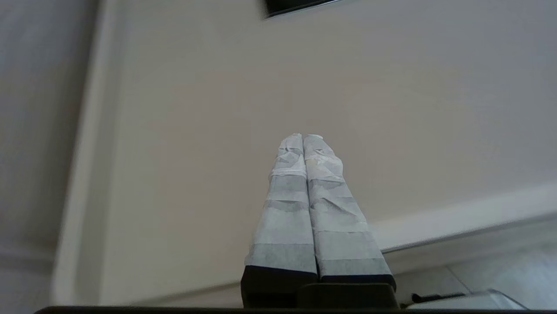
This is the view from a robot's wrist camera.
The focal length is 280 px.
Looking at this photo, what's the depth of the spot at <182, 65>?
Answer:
The image puts the spot at <182, 65> at a depth of 32.6 cm.
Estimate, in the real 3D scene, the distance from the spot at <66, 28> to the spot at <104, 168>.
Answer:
The real-world distance between the spot at <66, 28> and the spot at <104, 168> is approximately 20.6 cm.
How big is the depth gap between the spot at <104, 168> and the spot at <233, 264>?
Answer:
Measured from the camera, the spot at <104, 168> sits behind the spot at <233, 264> by 4.9 cm.
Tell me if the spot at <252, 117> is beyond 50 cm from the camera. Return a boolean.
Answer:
False
